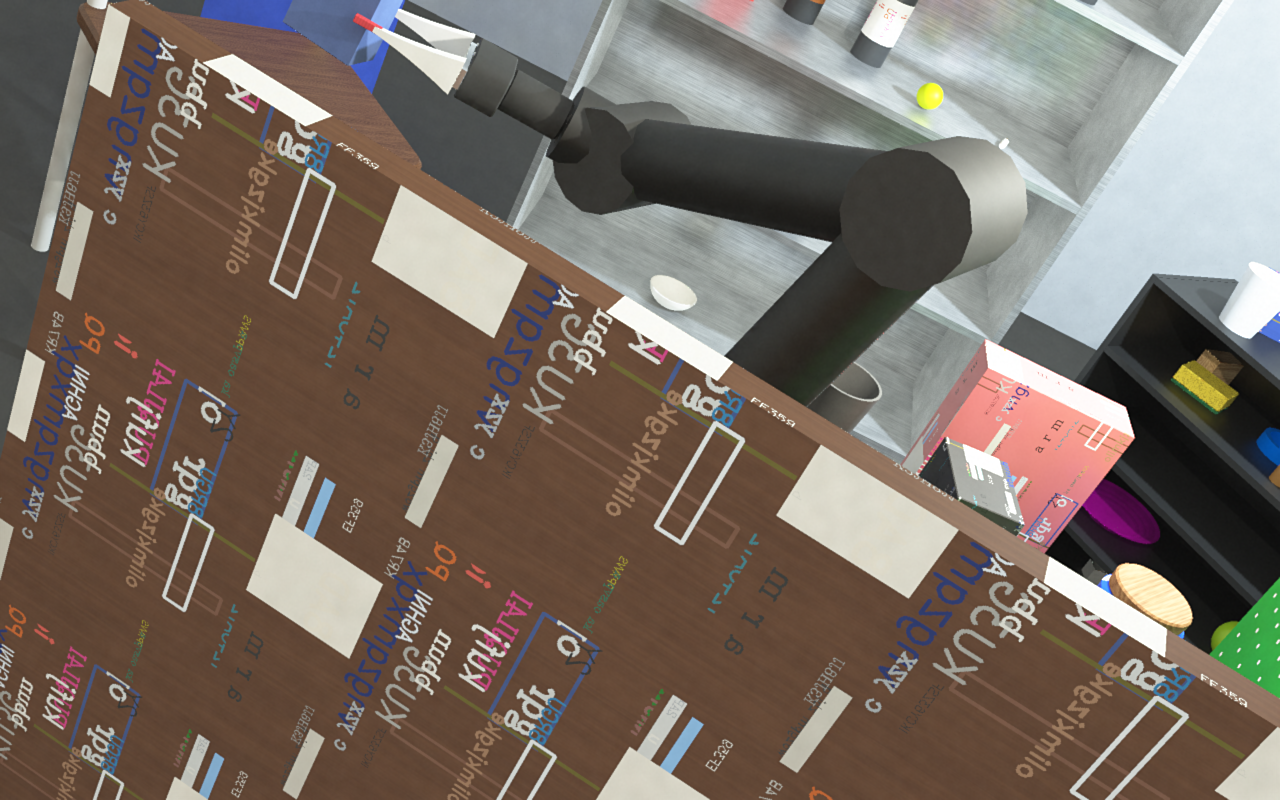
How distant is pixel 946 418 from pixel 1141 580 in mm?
239

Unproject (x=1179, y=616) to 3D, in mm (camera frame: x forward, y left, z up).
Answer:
(1291, -496, -199)

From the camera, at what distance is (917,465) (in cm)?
142.4

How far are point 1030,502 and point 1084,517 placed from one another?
1223 mm

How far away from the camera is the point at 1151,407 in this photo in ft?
8.809

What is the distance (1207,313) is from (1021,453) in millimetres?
1111

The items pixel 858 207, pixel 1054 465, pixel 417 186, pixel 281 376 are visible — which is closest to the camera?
pixel 417 186

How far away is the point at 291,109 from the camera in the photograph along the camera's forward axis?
0.564 m

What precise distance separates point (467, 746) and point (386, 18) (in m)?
0.856

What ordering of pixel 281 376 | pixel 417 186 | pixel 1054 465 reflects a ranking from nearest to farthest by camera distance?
pixel 417 186 < pixel 281 376 < pixel 1054 465

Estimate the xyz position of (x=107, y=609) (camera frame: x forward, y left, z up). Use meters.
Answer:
(0.710, 0.269, -0.106)

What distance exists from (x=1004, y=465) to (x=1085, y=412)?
0.134 metres

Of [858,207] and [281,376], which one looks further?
[858,207]

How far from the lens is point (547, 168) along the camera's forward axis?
8.344 ft

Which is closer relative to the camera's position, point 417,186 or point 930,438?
point 417,186

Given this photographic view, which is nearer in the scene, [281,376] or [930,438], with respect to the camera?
[281,376]

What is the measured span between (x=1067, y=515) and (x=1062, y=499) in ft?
0.066

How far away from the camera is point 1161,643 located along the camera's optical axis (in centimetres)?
52.1

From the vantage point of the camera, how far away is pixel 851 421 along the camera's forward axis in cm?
145.8

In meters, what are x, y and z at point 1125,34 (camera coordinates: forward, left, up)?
(2.095, -0.725, 0.546)

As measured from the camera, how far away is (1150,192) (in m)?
3.891

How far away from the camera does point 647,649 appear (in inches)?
23.52

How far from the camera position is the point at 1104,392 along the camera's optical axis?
2563 mm
